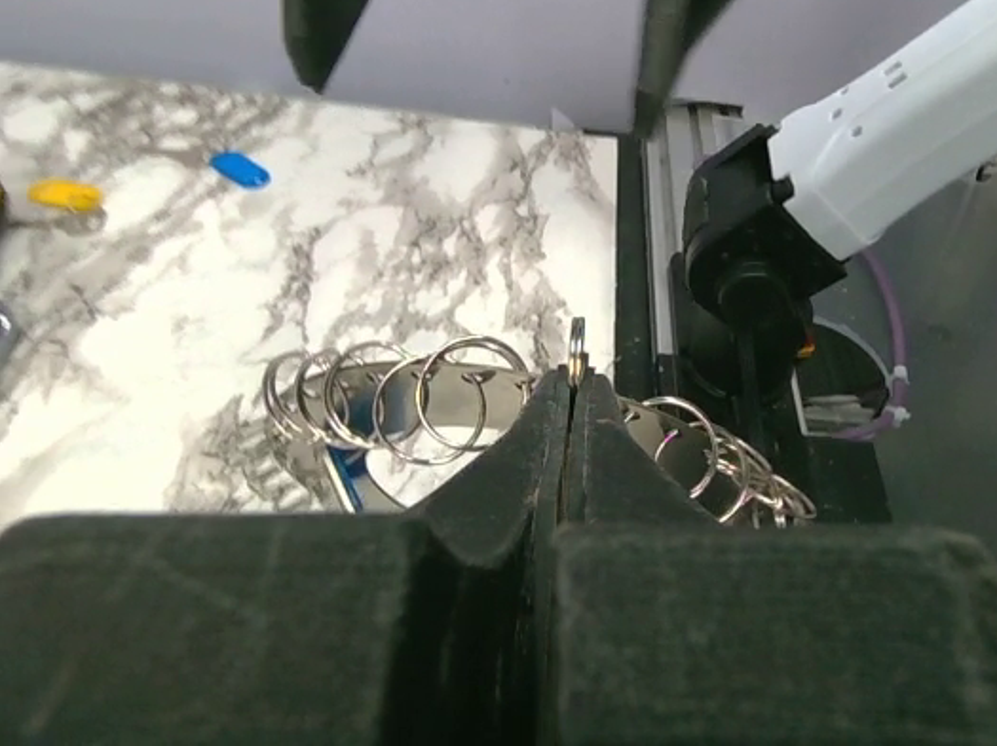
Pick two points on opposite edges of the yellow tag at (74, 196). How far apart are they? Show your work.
Physical span ≈ 4.8 cm
Edges: (29, 188), (100, 202)
Span in the image = √((100 − 29)² + (202 − 188)²) = 72 px
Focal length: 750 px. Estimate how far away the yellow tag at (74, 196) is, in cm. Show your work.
Depth = focal length × physical span / span in the image = 750 × 4.8 / 72 = 50.0 cm
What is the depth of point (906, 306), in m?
0.527
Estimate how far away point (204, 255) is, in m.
0.472
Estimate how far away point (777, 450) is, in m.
0.422
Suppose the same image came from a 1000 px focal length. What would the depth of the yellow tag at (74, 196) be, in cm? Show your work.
Depth = focal length × physical span / span in the image = 1000 × 4.8 / 72 = 66.7 cm
